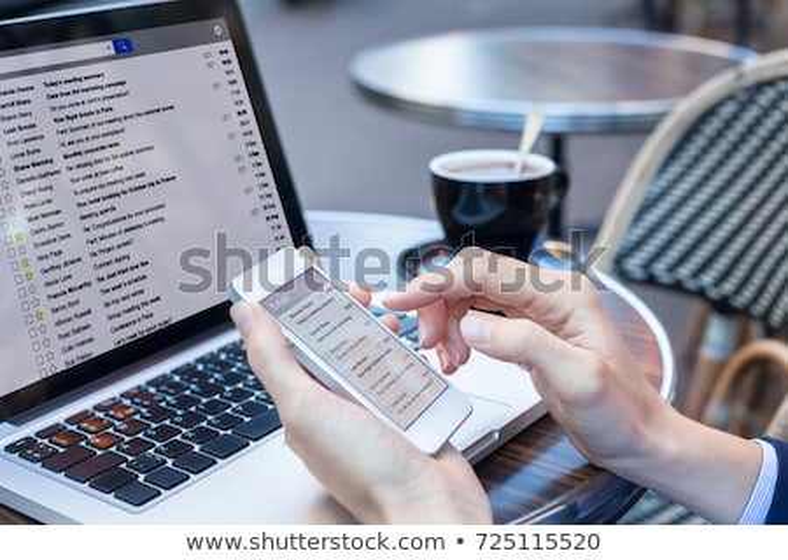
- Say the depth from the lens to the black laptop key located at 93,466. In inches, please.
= 31.7
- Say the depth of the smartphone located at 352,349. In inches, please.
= 31.0
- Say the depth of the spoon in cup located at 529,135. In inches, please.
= 43.3
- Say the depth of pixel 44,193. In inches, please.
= 34.0
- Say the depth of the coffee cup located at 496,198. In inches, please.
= 40.4
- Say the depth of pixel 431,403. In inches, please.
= 31.2
